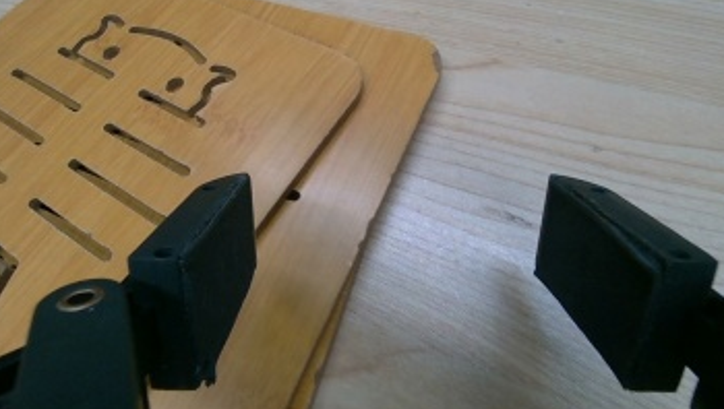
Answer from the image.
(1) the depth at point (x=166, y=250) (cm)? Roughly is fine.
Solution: 7 centimetres.
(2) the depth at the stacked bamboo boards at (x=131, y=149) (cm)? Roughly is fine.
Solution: 14 centimetres.
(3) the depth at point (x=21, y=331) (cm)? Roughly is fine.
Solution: 12 centimetres.
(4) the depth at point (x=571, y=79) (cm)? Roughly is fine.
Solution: 14 centimetres.
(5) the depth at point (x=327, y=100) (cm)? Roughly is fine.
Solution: 14 centimetres.
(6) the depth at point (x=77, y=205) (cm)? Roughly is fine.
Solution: 13 centimetres.
